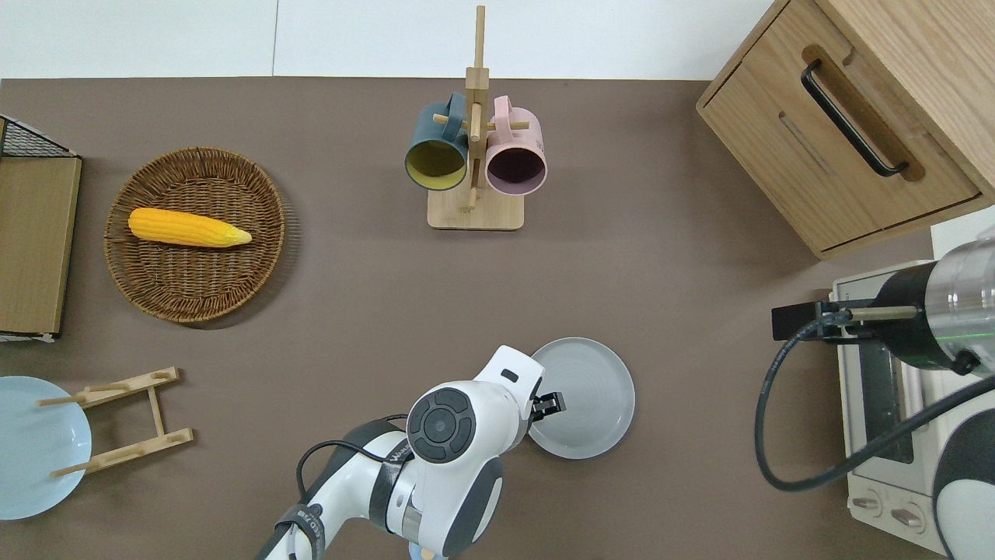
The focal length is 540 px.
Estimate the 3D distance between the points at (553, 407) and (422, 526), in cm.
26.0
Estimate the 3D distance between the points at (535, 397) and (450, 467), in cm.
29.0
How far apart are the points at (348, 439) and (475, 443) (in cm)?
15.2
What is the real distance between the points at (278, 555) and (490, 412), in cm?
21.9
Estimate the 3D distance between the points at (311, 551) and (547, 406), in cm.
34.7
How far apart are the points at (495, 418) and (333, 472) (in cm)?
17.5
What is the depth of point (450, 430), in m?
0.505
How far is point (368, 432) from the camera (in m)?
0.584
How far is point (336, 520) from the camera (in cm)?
53.3
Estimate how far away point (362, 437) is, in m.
0.577
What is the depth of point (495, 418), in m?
0.541
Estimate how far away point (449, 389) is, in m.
0.528
